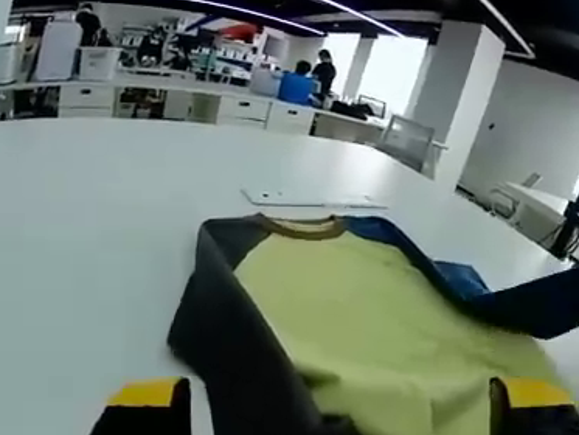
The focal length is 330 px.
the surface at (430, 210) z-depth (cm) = 72.0
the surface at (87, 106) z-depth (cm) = 174.7
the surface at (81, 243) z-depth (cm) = 30.8
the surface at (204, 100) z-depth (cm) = 260.7
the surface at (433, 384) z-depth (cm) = 22.3
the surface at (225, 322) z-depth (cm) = 23.7
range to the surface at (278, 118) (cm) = 248.5
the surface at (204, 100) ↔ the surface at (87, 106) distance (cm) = 107.4
